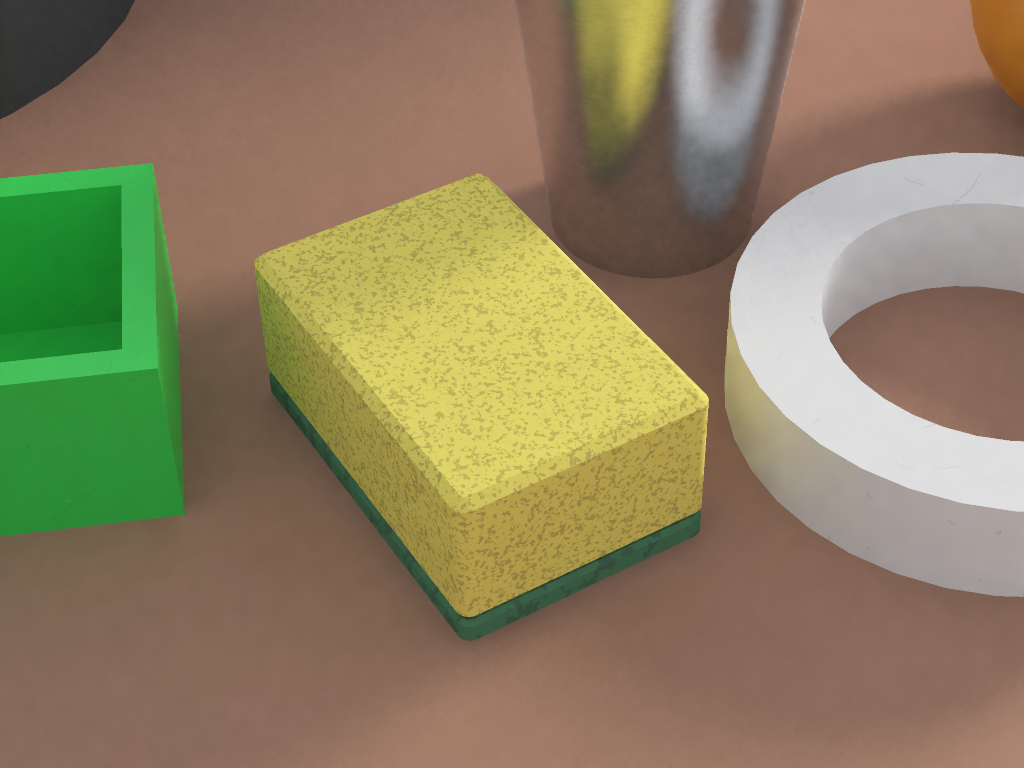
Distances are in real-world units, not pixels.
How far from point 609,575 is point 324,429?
0.067 m

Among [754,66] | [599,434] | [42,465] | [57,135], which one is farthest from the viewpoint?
[57,135]

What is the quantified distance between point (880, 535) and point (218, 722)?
0.133 metres

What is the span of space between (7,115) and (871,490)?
0.256 m

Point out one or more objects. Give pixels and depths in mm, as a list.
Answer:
- sponge (482, 402): 377 mm

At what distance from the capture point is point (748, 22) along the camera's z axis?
1.348ft

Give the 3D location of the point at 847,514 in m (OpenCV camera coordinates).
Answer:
(0.066, 0.026, 0.393)

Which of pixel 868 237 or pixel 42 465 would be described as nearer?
pixel 42 465

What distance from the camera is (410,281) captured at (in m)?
0.404

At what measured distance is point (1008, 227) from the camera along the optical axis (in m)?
0.446

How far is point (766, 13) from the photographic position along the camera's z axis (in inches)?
16.23

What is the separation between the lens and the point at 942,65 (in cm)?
52.6

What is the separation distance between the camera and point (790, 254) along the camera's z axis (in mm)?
431

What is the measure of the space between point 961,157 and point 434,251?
0.129m

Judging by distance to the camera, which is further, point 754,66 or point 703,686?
point 754,66

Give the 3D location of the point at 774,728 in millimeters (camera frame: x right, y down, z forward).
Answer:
(48, 64, 367)

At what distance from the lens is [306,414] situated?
0.418 meters

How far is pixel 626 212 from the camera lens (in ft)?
1.470
